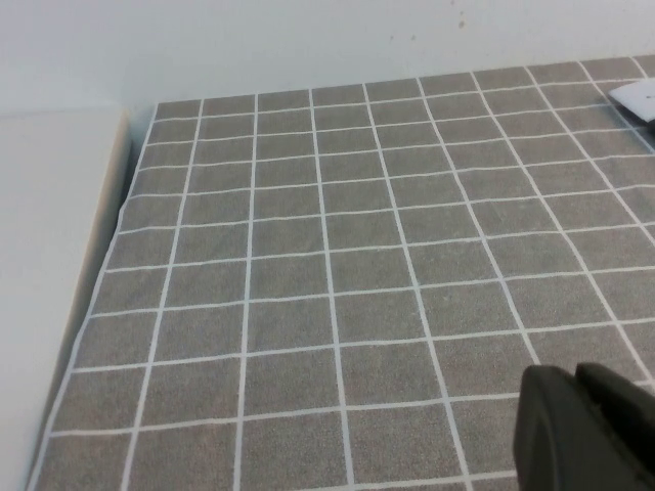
How far off is the spot near (x=51, y=266) from whoever took this picture in centimeters? Leave out the unit. 41.9
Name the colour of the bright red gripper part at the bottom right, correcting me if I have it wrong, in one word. Black
From the viewpoint of this shot, is the surface at (x=503, y=161) under 80 cm away? yep
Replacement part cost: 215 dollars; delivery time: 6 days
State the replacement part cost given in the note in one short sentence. The replacement part costs 215 dollars.
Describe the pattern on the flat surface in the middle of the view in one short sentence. It has a grid of pale lines.
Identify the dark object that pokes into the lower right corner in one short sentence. It looks like part of the gripper.
